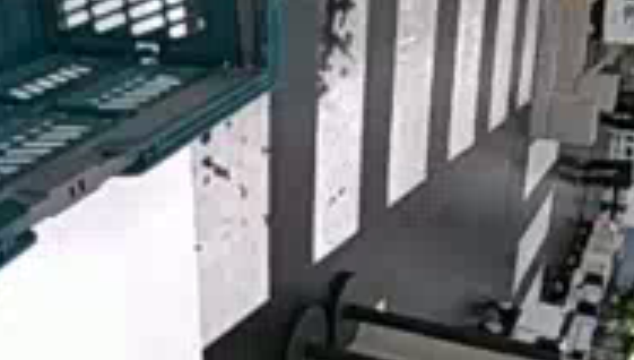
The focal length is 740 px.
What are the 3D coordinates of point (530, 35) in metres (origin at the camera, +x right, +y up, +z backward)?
(1.683, 1.132, -5.712)

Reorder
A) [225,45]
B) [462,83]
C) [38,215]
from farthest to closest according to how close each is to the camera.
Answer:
[462,83] → [225,45] → [38,215]

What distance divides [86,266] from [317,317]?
2235 mm

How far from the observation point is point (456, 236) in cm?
462.2

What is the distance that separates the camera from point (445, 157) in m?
4.06

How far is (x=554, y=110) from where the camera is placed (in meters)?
6.49

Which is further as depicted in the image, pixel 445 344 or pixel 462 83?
pixel 462 83

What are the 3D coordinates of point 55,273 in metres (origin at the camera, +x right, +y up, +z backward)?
(-0.173, -0.063, -0.499)

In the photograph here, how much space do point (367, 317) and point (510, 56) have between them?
111.90 inches

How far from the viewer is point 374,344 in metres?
3.29

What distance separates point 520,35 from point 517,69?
0.848ft

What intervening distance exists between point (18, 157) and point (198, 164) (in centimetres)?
164.2

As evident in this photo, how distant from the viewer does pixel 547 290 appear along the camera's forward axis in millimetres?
9089

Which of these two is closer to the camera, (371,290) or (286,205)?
(286,205)

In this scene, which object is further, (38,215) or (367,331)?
(367,331)

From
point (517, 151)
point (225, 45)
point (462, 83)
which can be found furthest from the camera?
point (517, 151)

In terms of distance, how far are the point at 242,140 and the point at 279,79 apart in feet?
0.84

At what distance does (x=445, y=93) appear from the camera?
12.640 ft

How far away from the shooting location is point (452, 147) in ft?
13.67

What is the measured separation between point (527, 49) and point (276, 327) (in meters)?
3.95

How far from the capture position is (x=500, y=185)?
221.69 inches

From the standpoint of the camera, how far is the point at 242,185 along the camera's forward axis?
2.18m

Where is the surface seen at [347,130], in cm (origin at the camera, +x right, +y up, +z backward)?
(12.0, 18.5, -278.9)
